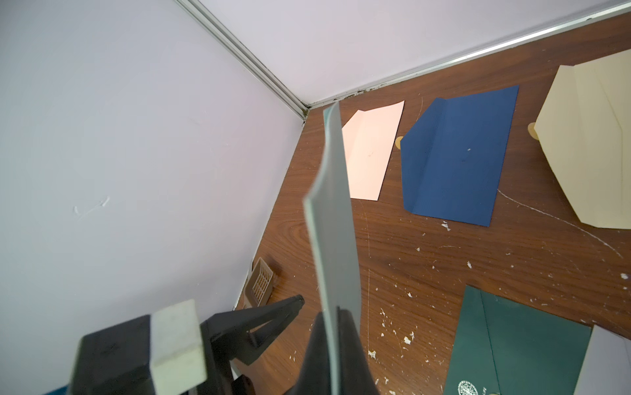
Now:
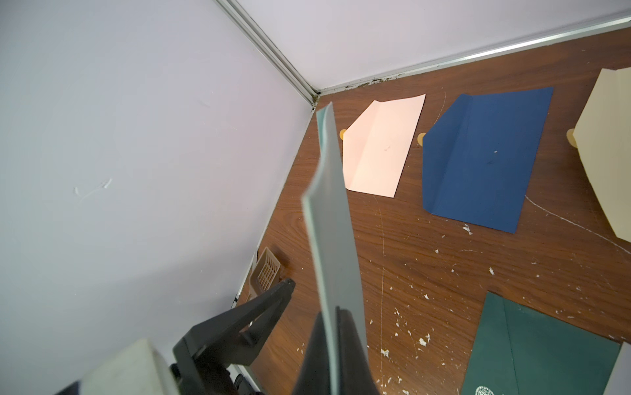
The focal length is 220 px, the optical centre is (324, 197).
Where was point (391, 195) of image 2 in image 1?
[375, 198]
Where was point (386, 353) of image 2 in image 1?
[373, 354]
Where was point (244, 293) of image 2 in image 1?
[240, 305]
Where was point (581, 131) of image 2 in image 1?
[541, 125]
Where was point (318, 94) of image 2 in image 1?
[309, 108]
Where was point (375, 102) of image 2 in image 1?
[359, 111]
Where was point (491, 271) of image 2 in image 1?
[469, 264]
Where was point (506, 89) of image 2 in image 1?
[477, 91]
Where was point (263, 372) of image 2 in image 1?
[258, 383]
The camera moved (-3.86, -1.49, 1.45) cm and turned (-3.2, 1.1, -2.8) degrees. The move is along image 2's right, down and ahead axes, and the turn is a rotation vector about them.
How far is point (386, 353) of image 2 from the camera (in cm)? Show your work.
Match in image 1: (373, 354)
Lens distortion: small, but non-square pixels can throw off triangulation
Depth ≈ 34.4 cm
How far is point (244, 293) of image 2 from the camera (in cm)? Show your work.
Match in image 1: (240, 305)
Lens distortion: small, but non-square pixels can throw off triangulation
Depth ≈ 63.4 cm
